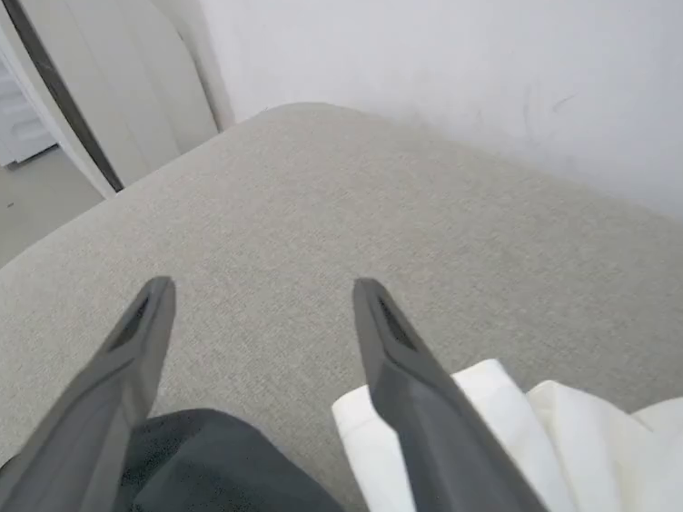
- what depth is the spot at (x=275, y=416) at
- about 9.6 inches
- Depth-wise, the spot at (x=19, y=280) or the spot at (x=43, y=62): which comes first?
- the spot at (x=19, y=280)
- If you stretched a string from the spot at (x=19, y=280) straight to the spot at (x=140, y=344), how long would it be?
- about 14.4 inches
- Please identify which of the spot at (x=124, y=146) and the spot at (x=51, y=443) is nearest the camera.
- the spot at (x=51, y=443)
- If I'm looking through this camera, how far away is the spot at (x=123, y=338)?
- about 3.2 inches
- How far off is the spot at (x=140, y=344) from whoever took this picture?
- about 3.2 inches
